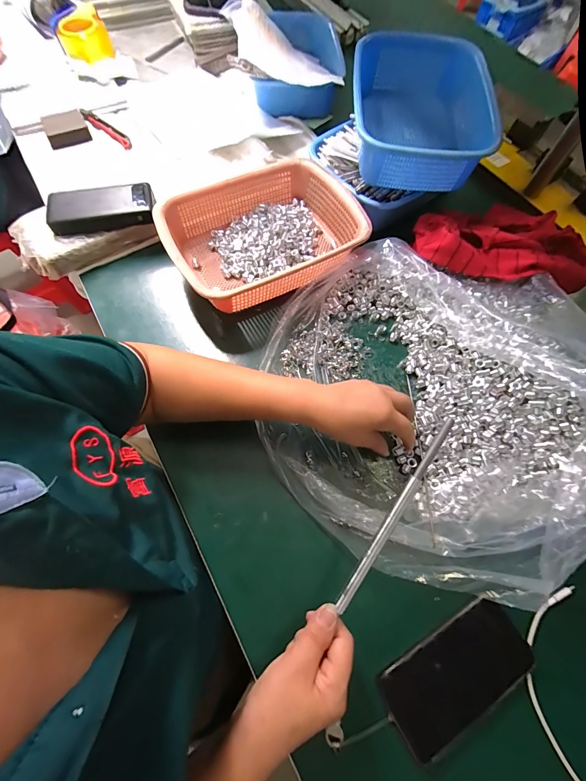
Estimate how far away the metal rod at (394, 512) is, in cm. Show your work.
Edges: (452, 419), (337, 614)
True size parallel to the image plane ≈ 21.0 cm
Apparent size = sqrt((452 - 337)^2 + (614 - 419)^2) = 226 px
Focal length ≈ 310 px
Depth = focal length * true size / apparent size = 310 * 21.0 / 226 = 28.8 cm
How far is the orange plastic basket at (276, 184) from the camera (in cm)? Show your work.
Edges: (175, 265), (354, 196)
True size parallel to the image plane ≈ 30.8 cm
Apparent size = sqrt((354 - 175)^2 + (265 - 196)^2) = 192 px
Depth = focal length * true size / apparent size = 310 * 30.8 / 192 = 49.7 cm
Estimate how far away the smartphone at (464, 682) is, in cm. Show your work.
Edges: (396, 727), (519, 631)
True size parallel to the image plane ≈ 16.0 cm
Apparent size = sqrt((519 - 396)^2 + (727 - 631)^2) = 156 px
Depth = focal length * true size / apparent size = 310 * 16.0 / 156 = 31.8 cm
